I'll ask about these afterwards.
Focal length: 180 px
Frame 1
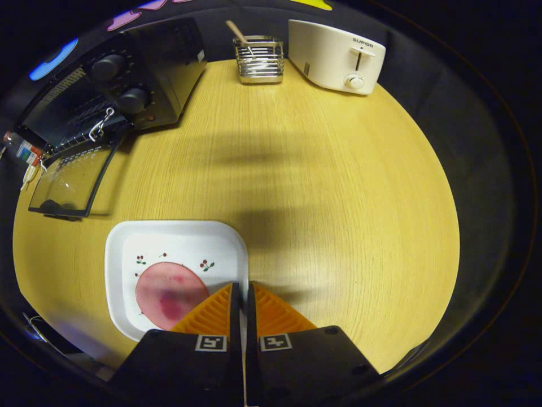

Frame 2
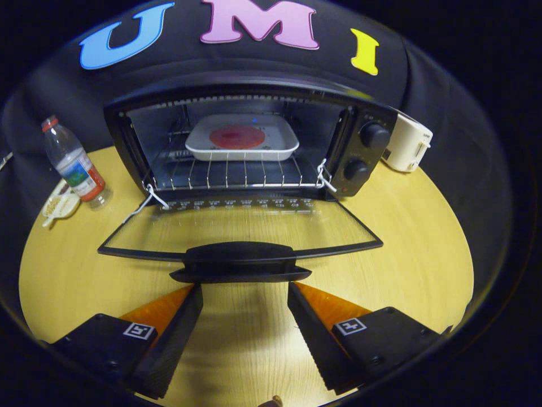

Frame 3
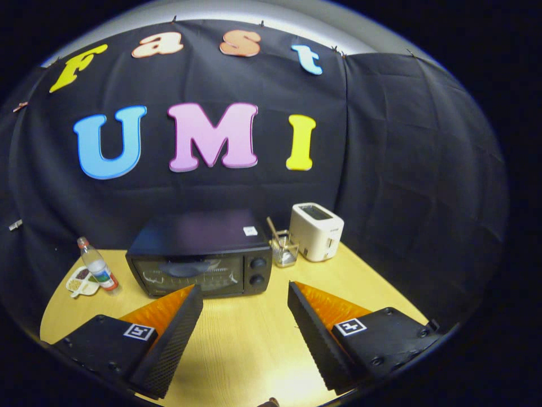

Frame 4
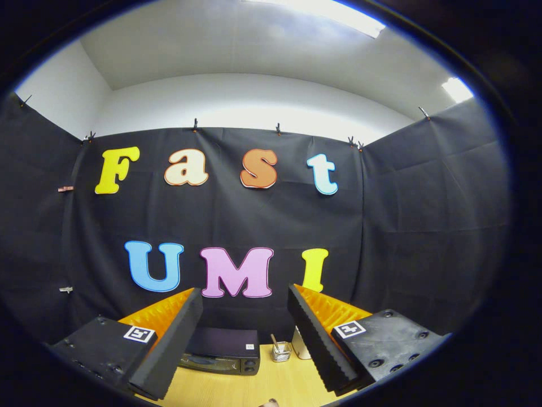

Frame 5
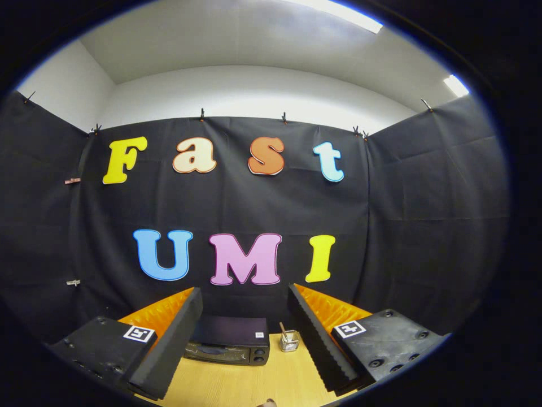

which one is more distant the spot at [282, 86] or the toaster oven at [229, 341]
the spot at [282, 86]
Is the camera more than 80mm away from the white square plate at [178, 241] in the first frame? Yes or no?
yes
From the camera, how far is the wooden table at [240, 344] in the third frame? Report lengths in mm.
283mm
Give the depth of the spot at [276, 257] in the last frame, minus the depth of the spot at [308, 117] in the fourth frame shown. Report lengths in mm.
-340mm
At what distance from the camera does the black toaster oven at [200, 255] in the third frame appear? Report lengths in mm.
329mm
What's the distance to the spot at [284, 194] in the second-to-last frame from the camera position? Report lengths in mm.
1011mm
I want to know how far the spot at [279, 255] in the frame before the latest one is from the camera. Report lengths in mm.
931mm
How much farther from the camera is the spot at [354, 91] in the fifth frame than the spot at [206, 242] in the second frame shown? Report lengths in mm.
1216mm
